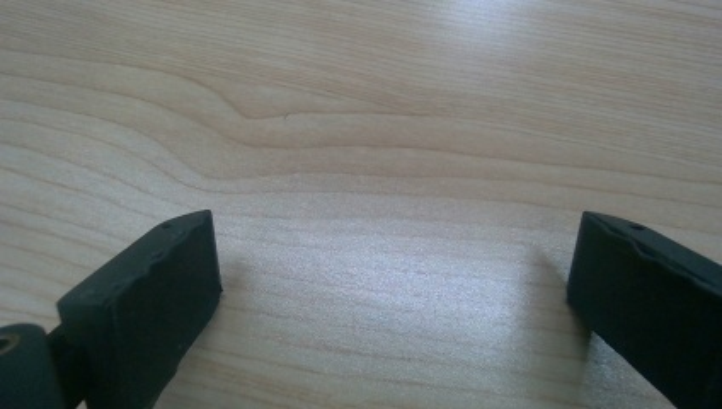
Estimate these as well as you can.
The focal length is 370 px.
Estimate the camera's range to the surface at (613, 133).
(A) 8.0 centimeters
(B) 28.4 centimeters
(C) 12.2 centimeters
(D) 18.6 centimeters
C
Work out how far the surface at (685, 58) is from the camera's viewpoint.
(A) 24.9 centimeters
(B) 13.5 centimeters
B
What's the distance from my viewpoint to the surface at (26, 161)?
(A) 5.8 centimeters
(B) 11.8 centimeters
B
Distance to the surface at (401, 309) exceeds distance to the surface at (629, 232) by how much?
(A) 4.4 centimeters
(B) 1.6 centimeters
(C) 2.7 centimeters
C
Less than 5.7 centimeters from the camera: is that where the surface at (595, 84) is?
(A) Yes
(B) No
B
